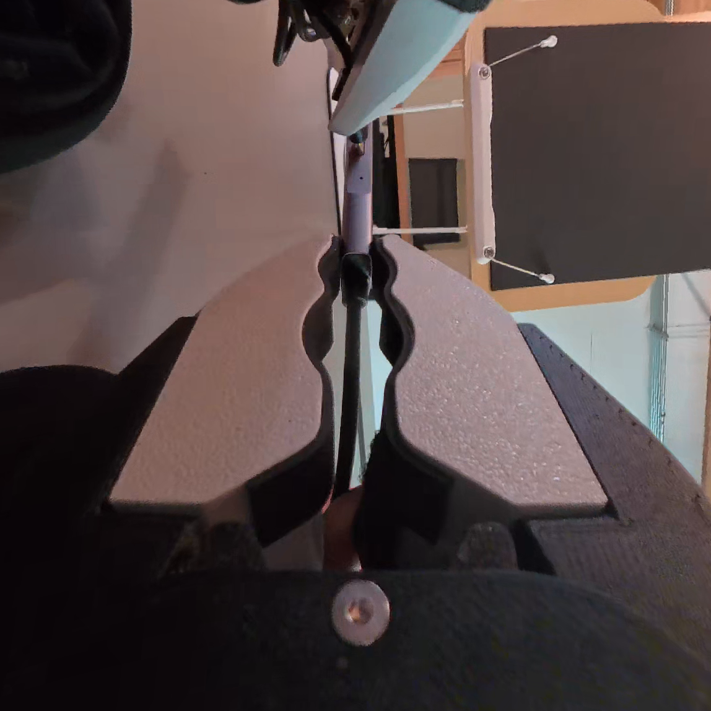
Relative to the camera, the hub @ 357,189 sits at a depth of 0.133 m.
In this image, the depth of the spot at 191,90 is roughly 0.182 m.
The camera's distance to the spot at 619,392 is greater than its distance to the spot at 81,559 by 4.980 m.
Between the spot at 348,122 and the spot at 296,390, the greater distance from the camera belongs to the spot at 348,122.
Seen from the camera, the spot at 597,368 lies at a depth of 5.002 m.
The camera is separated from the spot at 34,409 by 0.094 m.
